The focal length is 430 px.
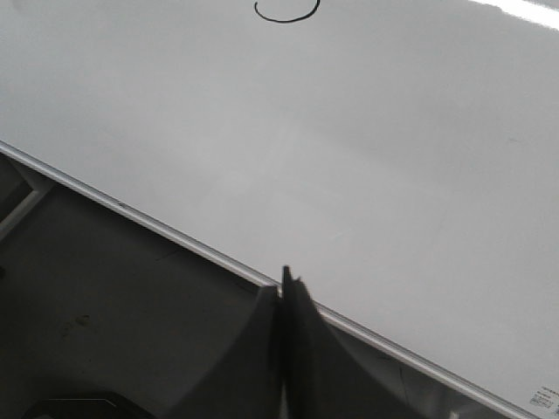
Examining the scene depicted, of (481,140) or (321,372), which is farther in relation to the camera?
(481,140)

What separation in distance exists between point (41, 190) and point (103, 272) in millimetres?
373

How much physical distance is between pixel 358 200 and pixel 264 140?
11.3cm

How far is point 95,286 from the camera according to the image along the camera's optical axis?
1.236m

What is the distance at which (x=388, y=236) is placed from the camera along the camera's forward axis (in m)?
0.427

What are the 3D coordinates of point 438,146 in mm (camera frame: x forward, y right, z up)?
(377, 141, 46)

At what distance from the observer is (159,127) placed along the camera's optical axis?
1.584ft

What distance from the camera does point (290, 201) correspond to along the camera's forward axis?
454 millimetres

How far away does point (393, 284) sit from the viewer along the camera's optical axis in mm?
444

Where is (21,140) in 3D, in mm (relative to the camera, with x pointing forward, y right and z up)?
(579, -341, 78)

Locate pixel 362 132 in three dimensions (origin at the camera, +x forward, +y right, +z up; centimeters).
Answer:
(39.8, 7.9, 6.2)

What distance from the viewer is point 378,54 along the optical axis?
368 millimetres

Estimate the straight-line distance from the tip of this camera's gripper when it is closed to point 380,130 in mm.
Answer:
304

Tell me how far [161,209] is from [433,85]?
13.26 inches

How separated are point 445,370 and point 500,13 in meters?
0.349

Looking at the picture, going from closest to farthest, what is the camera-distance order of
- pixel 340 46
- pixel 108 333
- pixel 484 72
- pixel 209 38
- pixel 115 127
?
pixel 484 72
pixel 340 46
pixel 209 38
pixel 115 127
pixel 108 333

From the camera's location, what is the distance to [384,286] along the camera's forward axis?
450 mm

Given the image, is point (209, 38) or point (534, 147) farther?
point (209, 38)

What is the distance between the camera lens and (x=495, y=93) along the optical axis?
34.6 cm

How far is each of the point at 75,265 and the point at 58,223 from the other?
15.8cm

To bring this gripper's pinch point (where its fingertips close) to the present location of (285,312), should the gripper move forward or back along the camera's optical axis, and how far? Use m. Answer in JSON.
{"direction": "back", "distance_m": 0.020}

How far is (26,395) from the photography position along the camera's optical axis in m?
1.083

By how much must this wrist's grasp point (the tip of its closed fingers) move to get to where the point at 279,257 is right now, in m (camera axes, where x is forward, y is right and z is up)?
(0.372, 0.000, -0.035)

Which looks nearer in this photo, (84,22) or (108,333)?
(84,22)

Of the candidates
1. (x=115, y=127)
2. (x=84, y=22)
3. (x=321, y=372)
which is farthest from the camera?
(x=115, y=127)

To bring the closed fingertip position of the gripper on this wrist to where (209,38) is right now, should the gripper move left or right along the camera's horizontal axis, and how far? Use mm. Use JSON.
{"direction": "left", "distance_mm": 69}

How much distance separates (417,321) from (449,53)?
0.867 ft
